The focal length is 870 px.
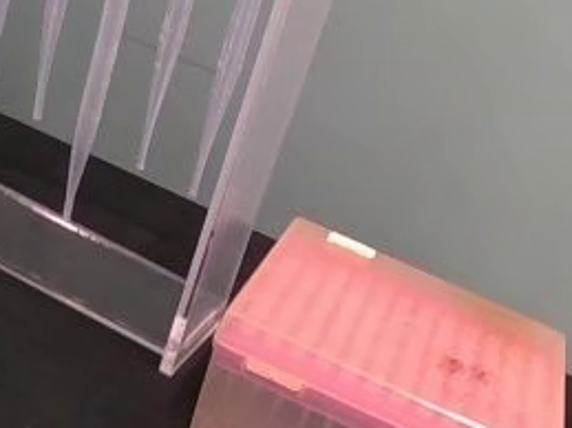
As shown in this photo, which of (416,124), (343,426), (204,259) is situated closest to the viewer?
(343,426)

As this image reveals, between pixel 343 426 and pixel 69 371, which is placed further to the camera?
pixel 69 371

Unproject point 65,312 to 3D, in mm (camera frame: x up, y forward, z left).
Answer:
(-38, 337, 86)

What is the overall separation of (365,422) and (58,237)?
163mm

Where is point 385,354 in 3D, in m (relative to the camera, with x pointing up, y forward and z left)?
(-0.046, 0.288, -0.033)

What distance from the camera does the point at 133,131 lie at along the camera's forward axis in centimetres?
76.1

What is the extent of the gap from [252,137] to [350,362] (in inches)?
3.19

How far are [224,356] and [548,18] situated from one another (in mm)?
450

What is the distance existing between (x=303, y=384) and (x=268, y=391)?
0.042 feet

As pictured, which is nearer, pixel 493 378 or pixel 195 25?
pixel 493 378

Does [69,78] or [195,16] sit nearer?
[195,16]

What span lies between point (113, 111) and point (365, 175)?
227 mm

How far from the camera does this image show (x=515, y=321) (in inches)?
12.93

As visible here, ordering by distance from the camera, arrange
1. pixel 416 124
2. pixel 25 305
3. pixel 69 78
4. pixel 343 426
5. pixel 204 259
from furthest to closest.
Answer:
pixel 69 78 > pixel 416 124 > pixel 25 305 > pixel 204 259 > pixel 343 426

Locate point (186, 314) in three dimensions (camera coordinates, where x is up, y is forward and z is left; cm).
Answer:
(-3.6, 31.3, 3.6)

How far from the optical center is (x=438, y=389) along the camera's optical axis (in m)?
0.280

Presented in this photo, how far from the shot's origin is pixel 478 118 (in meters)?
0.678

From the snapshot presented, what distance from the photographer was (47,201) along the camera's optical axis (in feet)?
1.306

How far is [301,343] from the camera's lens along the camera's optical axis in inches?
10.95

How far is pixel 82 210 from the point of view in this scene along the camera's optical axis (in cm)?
40.6

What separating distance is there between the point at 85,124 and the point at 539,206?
45.9 cm

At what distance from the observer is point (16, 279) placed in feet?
1.135

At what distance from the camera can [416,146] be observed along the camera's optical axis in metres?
0.702
